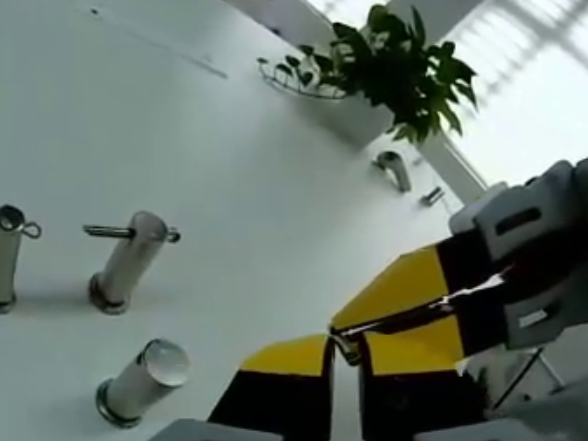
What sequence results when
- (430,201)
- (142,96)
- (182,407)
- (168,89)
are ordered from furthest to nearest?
(430,201), (168,89), (142,96), (182,407)

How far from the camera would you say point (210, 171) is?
36.0 cm

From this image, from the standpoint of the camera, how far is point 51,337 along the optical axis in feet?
0.491

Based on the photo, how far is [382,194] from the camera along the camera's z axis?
0.776 metres

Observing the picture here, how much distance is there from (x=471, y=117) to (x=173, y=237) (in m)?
2.610

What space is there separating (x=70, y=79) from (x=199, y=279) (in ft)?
0.713

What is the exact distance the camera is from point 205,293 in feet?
0.824

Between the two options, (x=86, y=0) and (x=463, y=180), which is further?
(x=463, y=180)

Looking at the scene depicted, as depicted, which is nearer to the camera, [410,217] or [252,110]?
[252,110]

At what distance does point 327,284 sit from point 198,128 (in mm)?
221

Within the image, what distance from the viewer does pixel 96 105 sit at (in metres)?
0.286

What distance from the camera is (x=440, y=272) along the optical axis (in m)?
0.135

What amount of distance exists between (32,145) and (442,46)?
2.941ft

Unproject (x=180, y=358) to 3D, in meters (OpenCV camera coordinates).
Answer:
(-0.044, 0.053, 0.130)

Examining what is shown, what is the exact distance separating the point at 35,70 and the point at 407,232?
66.4 cm

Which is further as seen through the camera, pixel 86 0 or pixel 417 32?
pixel 417 32

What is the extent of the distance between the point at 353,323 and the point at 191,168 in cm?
25.3

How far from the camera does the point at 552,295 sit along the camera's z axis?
0.133 meters

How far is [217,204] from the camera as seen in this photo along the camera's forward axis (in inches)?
13.10

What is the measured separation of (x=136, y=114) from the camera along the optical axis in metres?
0.328

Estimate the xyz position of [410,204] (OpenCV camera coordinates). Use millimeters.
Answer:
(297, -37, 910)

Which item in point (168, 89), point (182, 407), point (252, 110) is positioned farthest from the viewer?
point (252, 110)

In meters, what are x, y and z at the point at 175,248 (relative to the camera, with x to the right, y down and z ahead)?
(-0.086, 0.022, 0.259)
